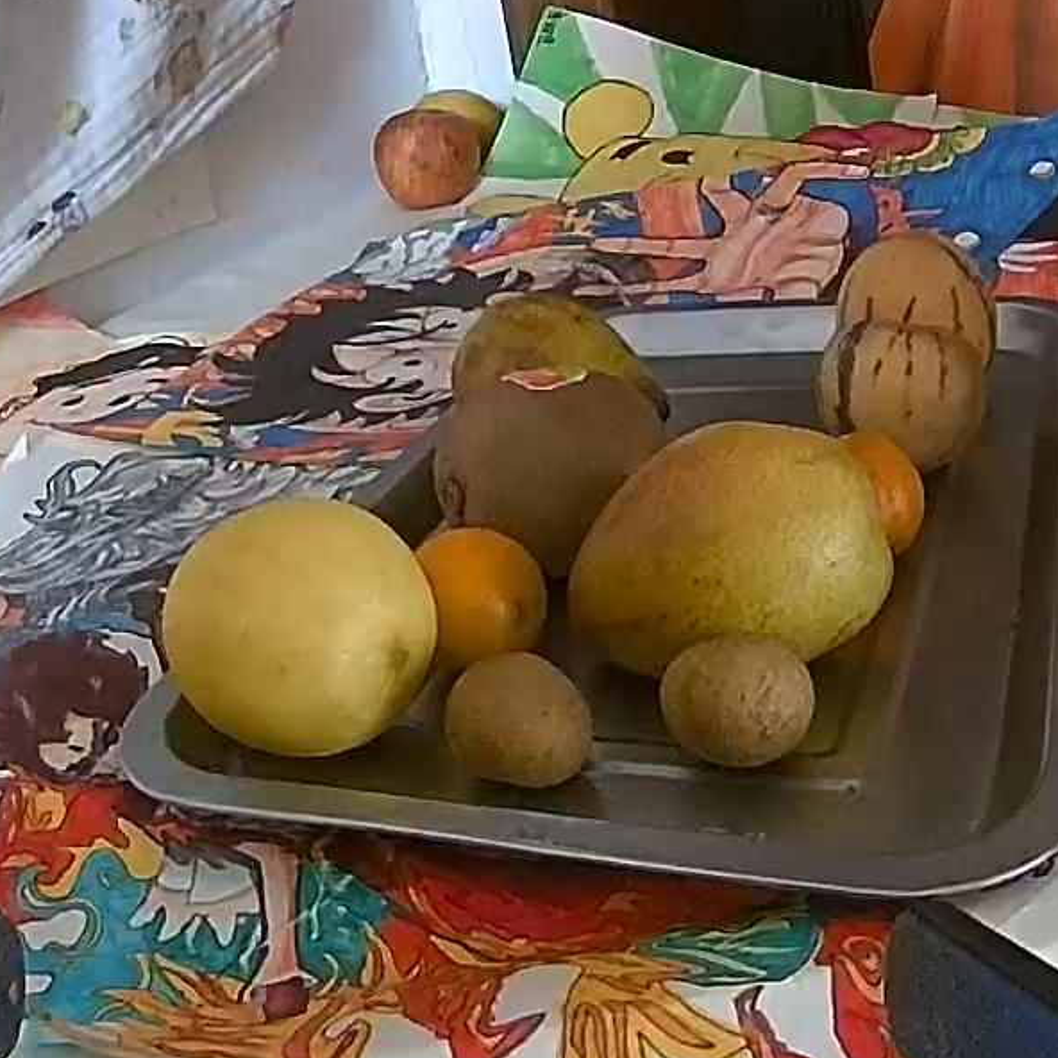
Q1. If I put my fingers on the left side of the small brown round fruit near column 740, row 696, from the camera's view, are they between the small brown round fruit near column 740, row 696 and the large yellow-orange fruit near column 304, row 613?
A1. yes

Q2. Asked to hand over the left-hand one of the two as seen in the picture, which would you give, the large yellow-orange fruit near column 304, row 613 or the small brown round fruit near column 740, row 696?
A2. the large yellow-orange fruit

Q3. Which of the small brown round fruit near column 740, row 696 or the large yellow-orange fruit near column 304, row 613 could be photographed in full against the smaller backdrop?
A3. the small brown round fruit

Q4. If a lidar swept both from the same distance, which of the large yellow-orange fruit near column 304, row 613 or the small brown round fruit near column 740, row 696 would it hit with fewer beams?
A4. the small brown round fruit

